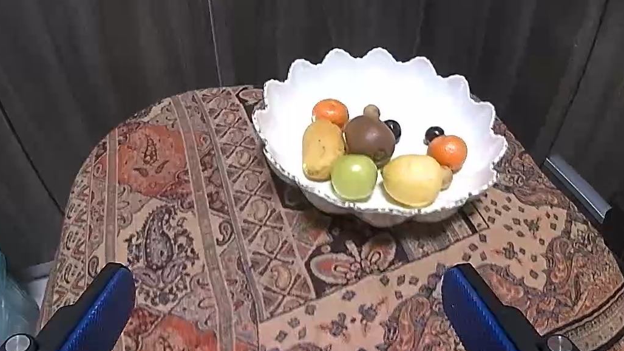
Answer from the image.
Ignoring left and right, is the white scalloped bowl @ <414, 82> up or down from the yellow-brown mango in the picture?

up

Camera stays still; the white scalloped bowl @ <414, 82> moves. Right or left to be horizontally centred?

left

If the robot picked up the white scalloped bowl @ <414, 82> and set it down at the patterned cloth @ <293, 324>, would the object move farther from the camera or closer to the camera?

closer

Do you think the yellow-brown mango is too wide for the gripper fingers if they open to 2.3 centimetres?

Yes

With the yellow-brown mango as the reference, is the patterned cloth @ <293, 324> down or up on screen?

down

